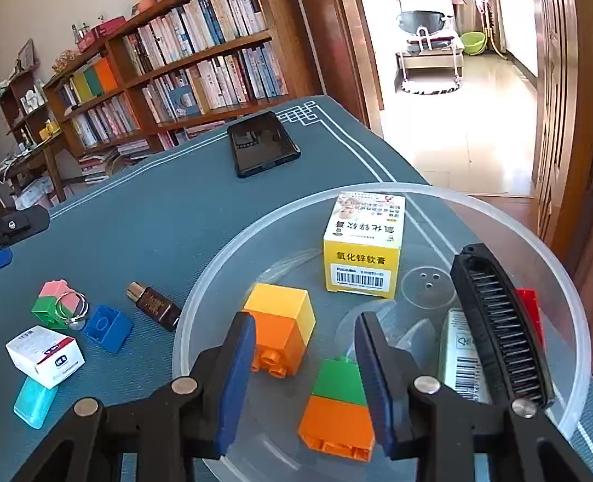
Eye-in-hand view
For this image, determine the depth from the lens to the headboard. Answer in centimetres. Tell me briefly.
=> This photo doesn't show any headboard.
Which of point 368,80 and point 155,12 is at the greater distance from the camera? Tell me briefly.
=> That would be point 368,80.
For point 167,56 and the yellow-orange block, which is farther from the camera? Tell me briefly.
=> Point 167,56 is farther.
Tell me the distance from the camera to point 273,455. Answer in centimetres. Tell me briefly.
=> 14.2 centimetres.
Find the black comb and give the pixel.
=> 502,333
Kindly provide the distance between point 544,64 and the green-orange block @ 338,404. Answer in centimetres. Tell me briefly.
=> Roughly 121.9 centimetres in a straight line.
